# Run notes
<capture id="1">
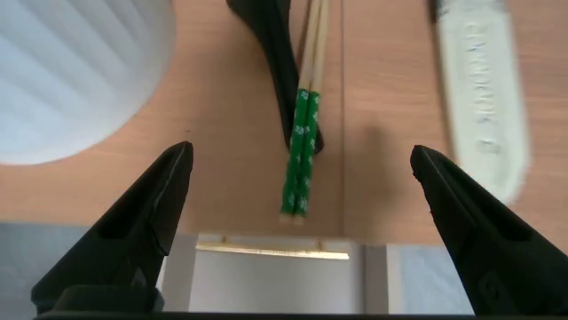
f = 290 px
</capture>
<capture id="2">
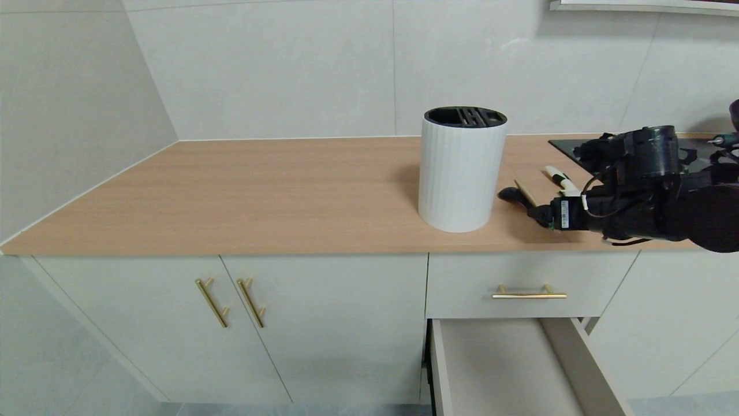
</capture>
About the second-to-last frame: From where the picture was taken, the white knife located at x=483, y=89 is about 181 millimeters away.
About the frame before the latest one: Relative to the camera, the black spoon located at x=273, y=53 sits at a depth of 182 millimeters.
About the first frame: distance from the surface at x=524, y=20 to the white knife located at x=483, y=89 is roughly 85 millimeters
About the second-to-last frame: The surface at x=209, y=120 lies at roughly 187 millimeters from the camera.
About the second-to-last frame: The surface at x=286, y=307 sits 507 millimeters from the camera.
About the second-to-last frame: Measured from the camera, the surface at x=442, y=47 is 193 millimeters away.
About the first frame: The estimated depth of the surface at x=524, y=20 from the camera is 213 millimeters.
